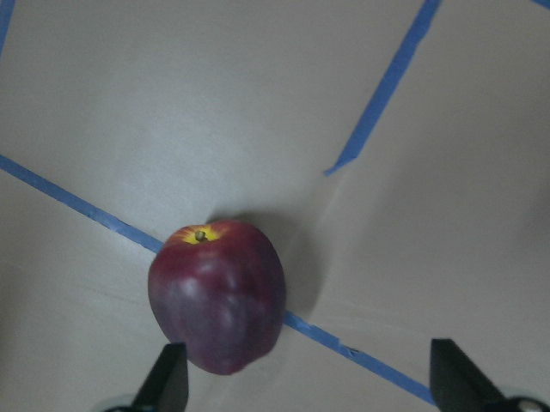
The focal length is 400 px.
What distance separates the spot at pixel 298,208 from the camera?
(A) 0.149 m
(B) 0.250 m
(B) 0.250 m
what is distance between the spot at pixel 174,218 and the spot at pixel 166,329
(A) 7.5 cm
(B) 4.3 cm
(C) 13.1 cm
(A) 7.5 cm
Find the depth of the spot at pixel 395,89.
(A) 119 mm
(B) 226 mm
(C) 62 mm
(B) 226 mm
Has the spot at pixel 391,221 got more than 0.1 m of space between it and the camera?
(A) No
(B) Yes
(B) Yes
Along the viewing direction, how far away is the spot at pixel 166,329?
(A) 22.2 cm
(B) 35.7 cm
(A) 22.2 cm
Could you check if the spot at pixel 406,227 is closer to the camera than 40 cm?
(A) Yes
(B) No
(A) Yes
